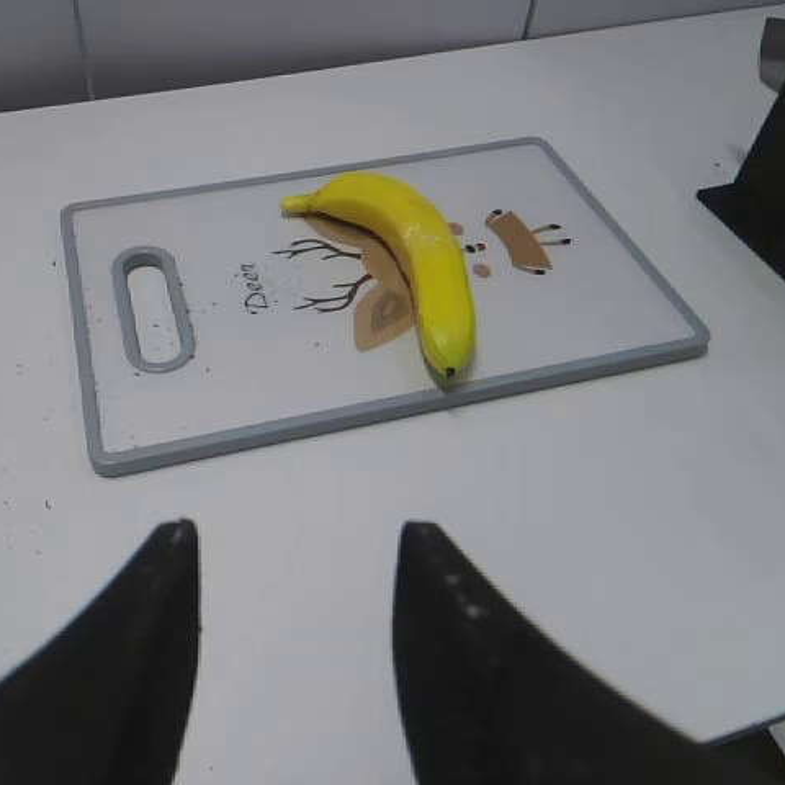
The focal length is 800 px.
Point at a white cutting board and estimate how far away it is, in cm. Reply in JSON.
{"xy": [275, 372], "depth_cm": 44.4}
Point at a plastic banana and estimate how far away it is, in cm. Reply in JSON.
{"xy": [378, 203], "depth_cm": 49.7}
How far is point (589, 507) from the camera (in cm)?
39.6
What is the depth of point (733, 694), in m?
0.339
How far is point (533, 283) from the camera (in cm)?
49.2
